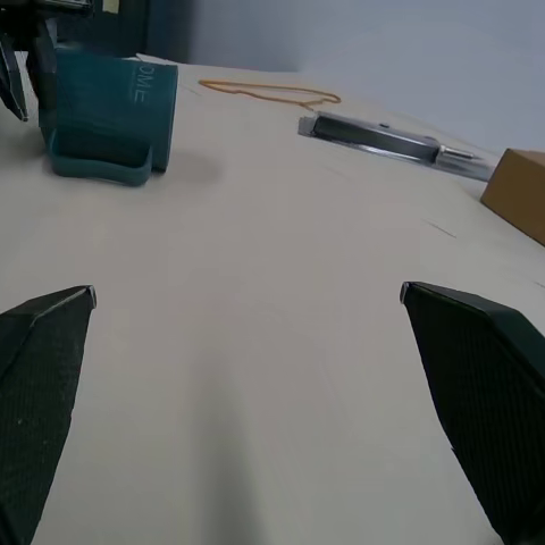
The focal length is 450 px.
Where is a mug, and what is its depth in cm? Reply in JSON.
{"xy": [108, 125], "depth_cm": 31.1}
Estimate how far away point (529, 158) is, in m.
0.400
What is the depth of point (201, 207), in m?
0.305
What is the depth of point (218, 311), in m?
0.215
